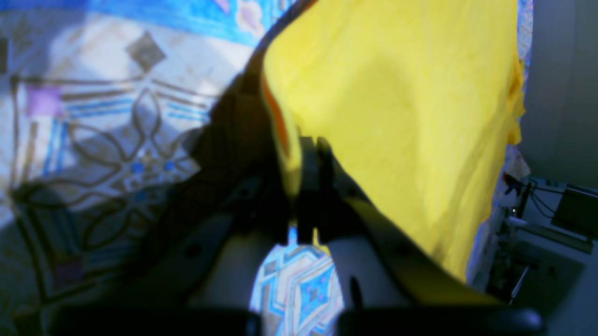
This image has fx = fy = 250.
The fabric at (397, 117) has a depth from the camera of 19 centimetres.
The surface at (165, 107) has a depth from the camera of 8 centimetres.
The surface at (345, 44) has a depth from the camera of 13 centimetres.
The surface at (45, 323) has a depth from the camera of 7 centimetres.
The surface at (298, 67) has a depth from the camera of 11 centimetres.
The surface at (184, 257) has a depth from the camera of 6 centimetres.
